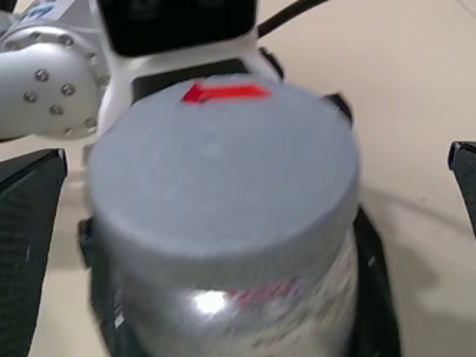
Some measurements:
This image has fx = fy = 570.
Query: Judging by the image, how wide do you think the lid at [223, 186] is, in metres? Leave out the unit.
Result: 0.042
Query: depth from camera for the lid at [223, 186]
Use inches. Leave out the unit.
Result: 3.4
